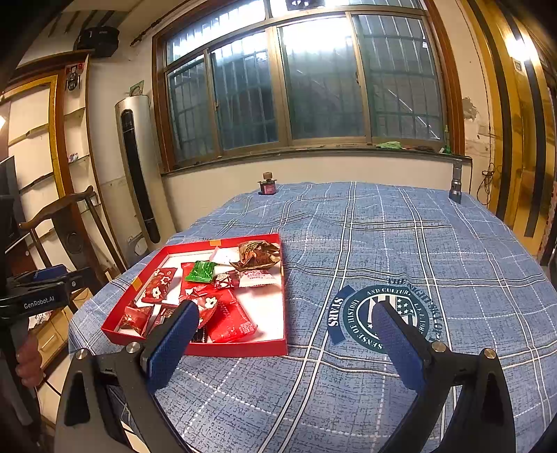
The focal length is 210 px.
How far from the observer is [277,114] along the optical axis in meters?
1.491

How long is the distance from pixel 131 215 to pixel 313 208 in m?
2.176

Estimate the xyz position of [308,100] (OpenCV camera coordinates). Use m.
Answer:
(0.190, -1.084, 1.411)

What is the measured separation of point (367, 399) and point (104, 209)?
226.6cm

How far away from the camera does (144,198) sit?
1.676 m

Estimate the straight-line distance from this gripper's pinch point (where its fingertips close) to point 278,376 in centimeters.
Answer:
12.0

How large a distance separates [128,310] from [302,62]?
1.870m

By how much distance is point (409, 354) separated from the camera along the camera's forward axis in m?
0.064

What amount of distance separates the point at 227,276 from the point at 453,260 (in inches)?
15.61

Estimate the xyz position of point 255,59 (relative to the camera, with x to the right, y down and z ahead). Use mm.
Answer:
(-249, -1583, 1371)

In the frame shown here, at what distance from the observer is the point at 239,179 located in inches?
68.15

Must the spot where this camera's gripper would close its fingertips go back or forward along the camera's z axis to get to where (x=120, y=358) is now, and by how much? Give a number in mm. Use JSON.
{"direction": "back", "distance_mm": 76}

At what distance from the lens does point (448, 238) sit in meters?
0.334

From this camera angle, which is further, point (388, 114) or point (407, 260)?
point (388, 114)

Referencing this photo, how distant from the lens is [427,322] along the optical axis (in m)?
0.213

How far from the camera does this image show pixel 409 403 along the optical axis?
130 mm

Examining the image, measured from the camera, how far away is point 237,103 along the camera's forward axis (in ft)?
5.353

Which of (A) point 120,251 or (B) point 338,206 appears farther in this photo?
(A) point 120,251

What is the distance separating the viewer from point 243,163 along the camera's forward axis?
1658mm

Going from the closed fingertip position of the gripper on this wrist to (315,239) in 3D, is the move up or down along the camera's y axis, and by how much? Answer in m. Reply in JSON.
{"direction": "up", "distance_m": 0.037}

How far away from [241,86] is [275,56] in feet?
1.441

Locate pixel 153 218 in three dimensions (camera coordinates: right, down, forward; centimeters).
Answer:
(-126.3, -20.2, 178.8)

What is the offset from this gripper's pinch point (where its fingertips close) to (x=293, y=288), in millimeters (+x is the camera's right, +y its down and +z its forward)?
(13, 37, 186)

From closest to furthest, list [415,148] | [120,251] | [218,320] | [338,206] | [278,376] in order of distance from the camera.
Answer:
[278,376] → [218,320] → [338,206] → [415,148] → [120,251]

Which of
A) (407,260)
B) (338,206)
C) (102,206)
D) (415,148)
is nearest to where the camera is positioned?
(407,260)

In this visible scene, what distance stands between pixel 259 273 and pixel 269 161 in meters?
1.431

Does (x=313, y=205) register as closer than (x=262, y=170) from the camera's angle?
Yes
